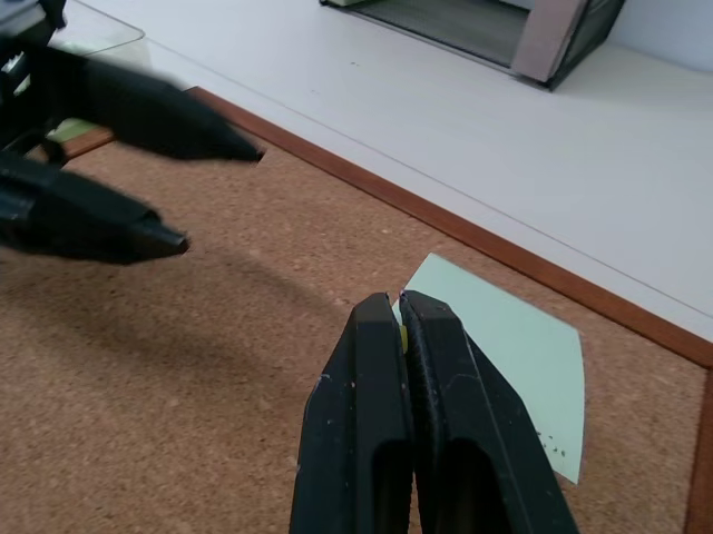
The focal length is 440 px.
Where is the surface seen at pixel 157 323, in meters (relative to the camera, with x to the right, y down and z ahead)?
(-0.087, 0.025, 0.195)

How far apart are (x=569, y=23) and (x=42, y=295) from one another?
44.8 cm

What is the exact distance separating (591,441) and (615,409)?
2.2 centimetres

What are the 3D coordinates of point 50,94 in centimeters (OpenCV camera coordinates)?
(-10.1, -5.9, 14.6)

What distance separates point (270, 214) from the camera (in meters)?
0.251

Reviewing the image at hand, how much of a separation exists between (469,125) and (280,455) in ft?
0.992

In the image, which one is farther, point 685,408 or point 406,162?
point 406,162

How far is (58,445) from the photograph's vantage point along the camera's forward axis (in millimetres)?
157

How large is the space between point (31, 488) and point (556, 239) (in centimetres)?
28.7

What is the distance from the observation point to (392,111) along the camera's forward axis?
36.5 cm

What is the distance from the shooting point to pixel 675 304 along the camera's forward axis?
0.249 meters

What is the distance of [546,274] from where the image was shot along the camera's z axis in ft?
0.775

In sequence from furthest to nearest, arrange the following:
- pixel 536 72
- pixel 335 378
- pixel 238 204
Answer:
pixel 536 72 → pixel 238 204 → pixel 335 378

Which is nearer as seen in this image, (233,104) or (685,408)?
(685,408)

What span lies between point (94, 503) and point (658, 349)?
248mm

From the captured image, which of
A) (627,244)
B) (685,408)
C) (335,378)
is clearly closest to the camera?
(335,378)

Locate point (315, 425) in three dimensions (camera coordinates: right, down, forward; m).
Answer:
(-0.005, 0.022, 0.062)

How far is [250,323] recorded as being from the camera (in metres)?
0.200

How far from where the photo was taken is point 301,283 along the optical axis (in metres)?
0.219

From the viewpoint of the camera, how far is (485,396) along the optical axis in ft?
0.210

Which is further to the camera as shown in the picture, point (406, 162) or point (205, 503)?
point (406, 162)

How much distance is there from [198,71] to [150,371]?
30.0 cm

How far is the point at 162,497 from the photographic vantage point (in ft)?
0.489
